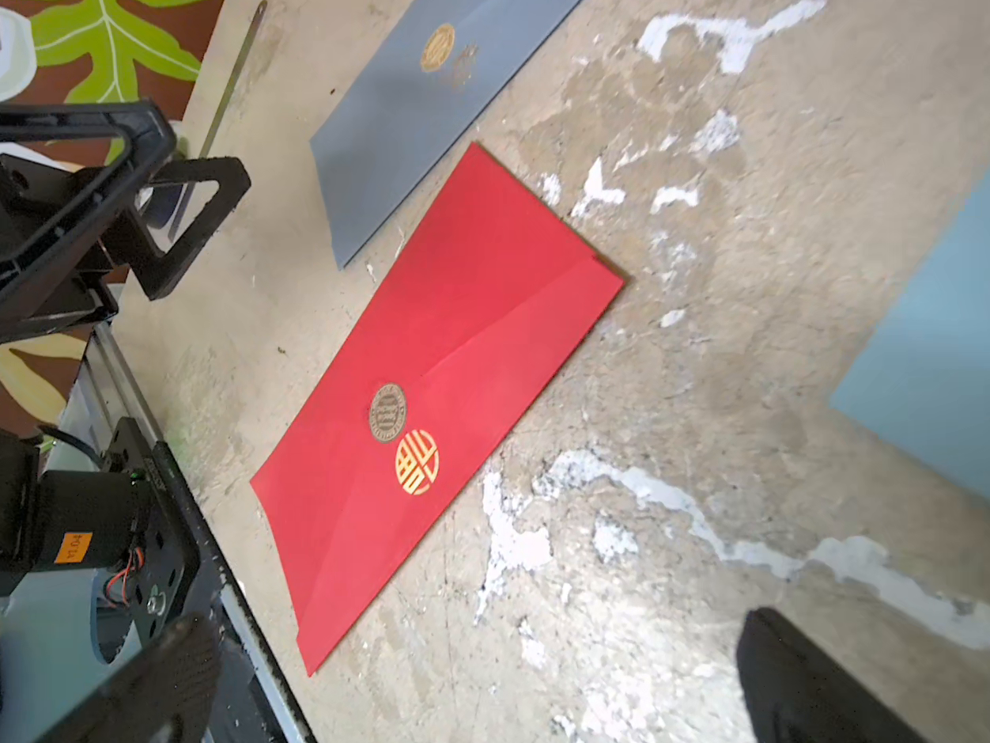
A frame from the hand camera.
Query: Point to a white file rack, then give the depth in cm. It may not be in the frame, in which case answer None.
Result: None
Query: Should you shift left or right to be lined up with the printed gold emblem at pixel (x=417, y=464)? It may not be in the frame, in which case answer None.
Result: To bring the tool in line with the printed gold emblem at pixel (x=417, y=464), nudge it left.
